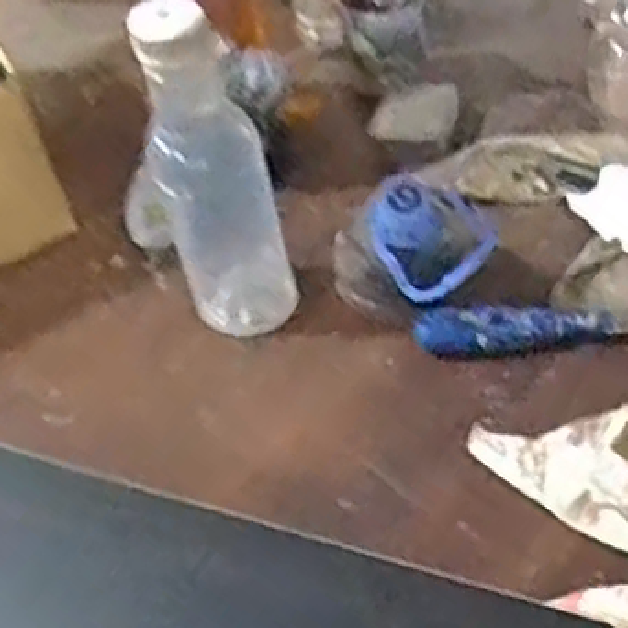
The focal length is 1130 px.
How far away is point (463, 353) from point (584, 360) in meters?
0.074

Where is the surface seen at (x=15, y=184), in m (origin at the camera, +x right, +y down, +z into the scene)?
(-0.190, -0.082, 0.783)

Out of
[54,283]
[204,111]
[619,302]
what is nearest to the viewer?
[204,111]

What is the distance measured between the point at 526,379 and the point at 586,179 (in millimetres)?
174

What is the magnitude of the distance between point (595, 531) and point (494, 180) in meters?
0.304

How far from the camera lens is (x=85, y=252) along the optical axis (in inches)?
31.60

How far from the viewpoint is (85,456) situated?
2.216 ft

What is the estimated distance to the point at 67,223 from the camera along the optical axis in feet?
2.650

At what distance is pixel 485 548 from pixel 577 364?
135mm

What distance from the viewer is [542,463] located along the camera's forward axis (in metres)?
0.616

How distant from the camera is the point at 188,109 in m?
0.635

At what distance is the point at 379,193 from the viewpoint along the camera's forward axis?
67.3 cm

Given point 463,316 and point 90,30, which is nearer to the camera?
point 463,316

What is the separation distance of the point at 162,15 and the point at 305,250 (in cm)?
21.5

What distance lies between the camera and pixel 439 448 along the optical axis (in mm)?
645

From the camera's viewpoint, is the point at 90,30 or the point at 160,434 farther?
the point at 90,30

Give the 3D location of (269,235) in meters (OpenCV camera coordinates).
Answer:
(-0.026, -0.047, 0.713)

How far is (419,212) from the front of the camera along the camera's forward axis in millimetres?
670

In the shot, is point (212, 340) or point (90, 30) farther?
point (90, 30)

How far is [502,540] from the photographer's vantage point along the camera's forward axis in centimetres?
59.6

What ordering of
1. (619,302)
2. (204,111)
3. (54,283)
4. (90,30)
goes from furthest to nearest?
(90,30), (54,283), (619,302), (204,111)

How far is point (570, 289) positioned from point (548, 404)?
8.5 cm

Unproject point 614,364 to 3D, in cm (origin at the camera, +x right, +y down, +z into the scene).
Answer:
(17.9, 3.0, 65.9)
